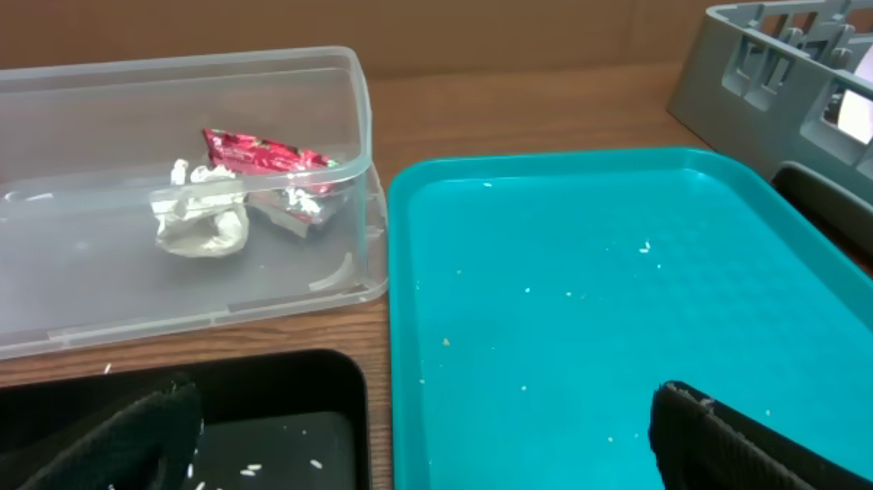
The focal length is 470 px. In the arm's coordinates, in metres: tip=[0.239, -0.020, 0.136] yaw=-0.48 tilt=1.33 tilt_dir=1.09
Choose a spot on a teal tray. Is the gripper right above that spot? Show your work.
Teal tray: at (616, 304)
Where the gripper would land: below the picture
Offset right in the picture ≈ 0.120 m
Offset up in the picture ≈ 0.149 m
Picture right, in the arm's axes = (cos(yaw), sin(yaw)) = (cos(-0.48), sin(-0.48)) = (0.887, -0.462)
Picture up, in the arm's axes = (-sin(yaw), cos(yaw)) = (0.462, 0.887)
Move = offset right · picture right + offset up · picture up = 0.120 · (0.887, -0.462) + 0.149 · (0.462, 0.887) = (0.175, 0.077) m
Goal = tip + move = (0.239, -0.020) + (0.175, 0.077) = (0.414, 0.057) m
Distance to move = √(0.175² + 0.077²) = 0.191 m
Lined up (within 0.02 m)? 0.191 ≥ 0.02, so no
